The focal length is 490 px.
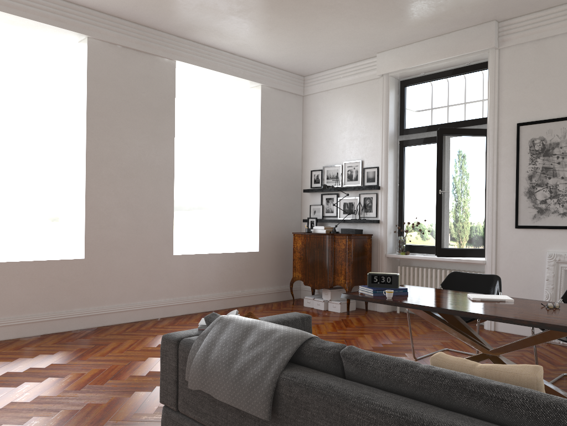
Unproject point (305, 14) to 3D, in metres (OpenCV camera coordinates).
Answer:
(0.28, -2.64, 6.19)

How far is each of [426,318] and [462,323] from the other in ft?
1.06

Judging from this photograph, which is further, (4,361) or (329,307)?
(329,307)

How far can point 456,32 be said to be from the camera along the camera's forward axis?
6.65 m

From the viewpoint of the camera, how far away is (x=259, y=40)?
7.10 metres

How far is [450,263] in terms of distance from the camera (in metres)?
7.24

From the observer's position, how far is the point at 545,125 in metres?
5.96

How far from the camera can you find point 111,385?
160 inches

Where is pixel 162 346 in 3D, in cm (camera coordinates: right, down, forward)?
(-77, 78, 312)

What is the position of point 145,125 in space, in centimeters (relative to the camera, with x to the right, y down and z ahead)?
(-188, -134, 672)

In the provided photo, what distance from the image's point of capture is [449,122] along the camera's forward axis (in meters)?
7.14

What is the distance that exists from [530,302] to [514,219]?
8.24ft

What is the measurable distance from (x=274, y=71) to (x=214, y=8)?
7.80 ft

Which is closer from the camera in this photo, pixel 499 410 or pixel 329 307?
pixel 499 410

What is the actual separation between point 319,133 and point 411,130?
1.69 m

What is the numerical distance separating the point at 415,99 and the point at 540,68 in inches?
75.5

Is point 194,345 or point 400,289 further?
point 400,289

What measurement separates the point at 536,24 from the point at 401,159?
100 inches

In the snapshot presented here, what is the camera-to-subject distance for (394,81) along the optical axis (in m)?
7.67

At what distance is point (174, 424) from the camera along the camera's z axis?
302 centimetres

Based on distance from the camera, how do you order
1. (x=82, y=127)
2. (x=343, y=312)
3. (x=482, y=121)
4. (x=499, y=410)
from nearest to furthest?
(x=499, y=410), (x=82, y=127), (x=482, y=121), (x=343, y=312)

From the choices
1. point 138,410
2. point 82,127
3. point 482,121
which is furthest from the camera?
point 482,121

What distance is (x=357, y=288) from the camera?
798cm
